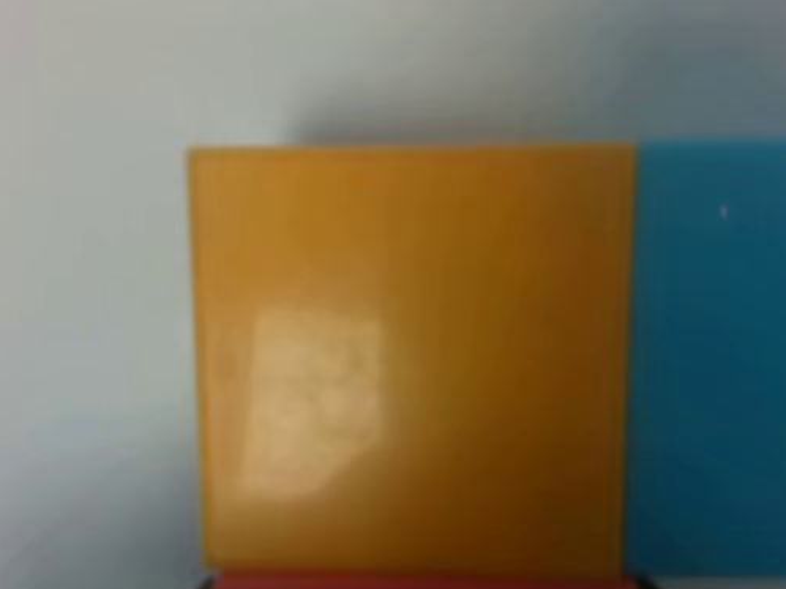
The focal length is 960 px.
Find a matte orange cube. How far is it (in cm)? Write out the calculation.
Location: (412, 310)
Edge pixels: (199, 360), (625, 360)
Apparent size = 625 - 199 = 426 px
Physical size ~ 4.6 cm
Distance from the camera = focal length * physical size / apparent size = 960 * 4.6 / 426 = 10.4 cm
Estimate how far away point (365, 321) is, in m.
0.104
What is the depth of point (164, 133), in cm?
14.2
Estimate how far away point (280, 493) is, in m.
0.108
